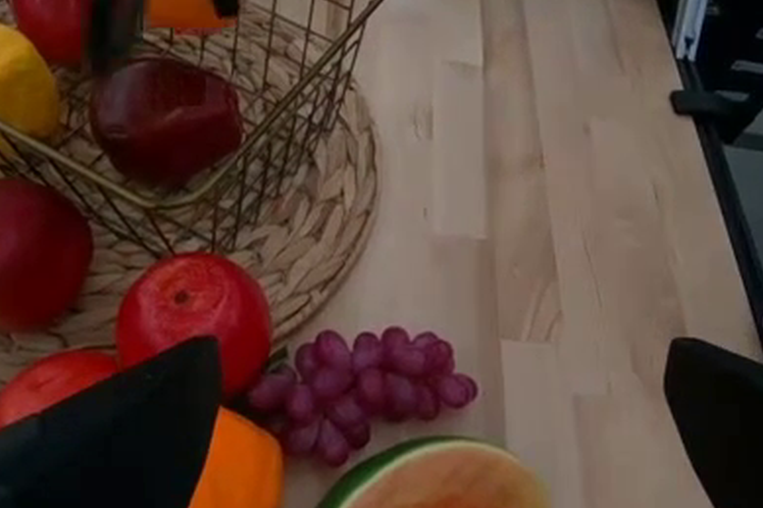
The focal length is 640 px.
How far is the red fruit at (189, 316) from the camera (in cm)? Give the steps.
Real size ~ 7.5 cm
Endpoints: (126, 295), (269, 343)
Apparent size = sqrt((269 - 126)**2 + (343 - 295)**2) = 151 px
Distance = focal length * real size / apparent size = 640 * 7.5 / 151 = 31.8 cm
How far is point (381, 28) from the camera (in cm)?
57.3
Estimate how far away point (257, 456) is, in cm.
30.2
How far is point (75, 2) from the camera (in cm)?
42.4
